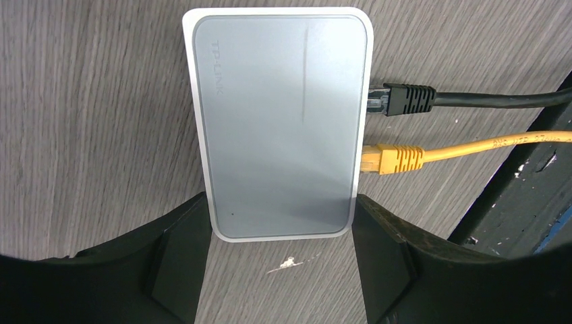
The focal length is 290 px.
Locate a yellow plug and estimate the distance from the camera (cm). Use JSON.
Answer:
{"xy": [394, 158], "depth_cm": 13.8}

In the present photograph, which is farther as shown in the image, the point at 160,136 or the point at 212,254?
the point at 212,254

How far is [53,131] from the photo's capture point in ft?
0.431

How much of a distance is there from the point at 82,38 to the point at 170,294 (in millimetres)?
106

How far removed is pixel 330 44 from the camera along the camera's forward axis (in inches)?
4.27

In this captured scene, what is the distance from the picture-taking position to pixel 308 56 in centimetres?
10.9

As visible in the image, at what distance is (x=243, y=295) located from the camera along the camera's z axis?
19.3 cm

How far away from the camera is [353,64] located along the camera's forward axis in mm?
112

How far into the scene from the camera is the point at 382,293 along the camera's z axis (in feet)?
0.323

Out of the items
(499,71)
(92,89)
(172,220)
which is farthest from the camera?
(499,71)

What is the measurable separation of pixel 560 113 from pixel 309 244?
0.165 m

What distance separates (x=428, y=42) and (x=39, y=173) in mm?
197

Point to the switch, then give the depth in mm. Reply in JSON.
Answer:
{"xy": [279, 121], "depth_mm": 119}

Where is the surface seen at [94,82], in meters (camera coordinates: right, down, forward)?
(-0.083, -0.035, 0.125)

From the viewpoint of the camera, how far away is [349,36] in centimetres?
10.8

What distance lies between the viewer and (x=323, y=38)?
107 mm

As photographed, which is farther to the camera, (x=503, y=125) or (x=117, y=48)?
(x=503, y=125)

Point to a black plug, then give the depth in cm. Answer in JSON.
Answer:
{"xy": [404, 100], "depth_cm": 13.1}

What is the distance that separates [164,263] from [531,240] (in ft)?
0.809

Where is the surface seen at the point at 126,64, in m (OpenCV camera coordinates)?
(-0.068, -0.042, 0.124)
